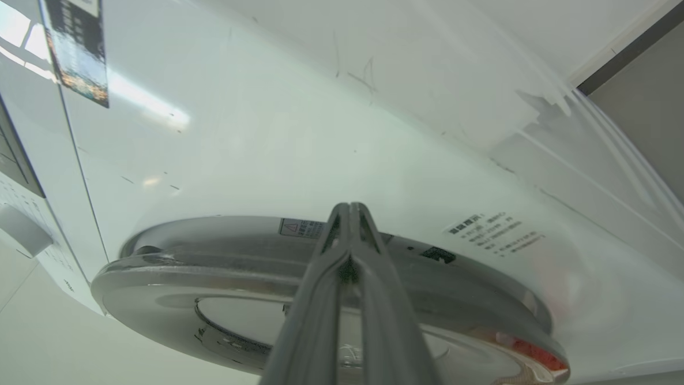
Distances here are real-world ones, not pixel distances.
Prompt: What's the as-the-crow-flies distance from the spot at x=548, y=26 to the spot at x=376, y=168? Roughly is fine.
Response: ~70 cm

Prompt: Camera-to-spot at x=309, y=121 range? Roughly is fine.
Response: The depth is 13 cm.

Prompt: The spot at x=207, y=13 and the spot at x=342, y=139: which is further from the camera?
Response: The spot at x=342, y=139 is deeper.

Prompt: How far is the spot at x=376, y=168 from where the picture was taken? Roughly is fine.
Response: The depth is 14 cm.

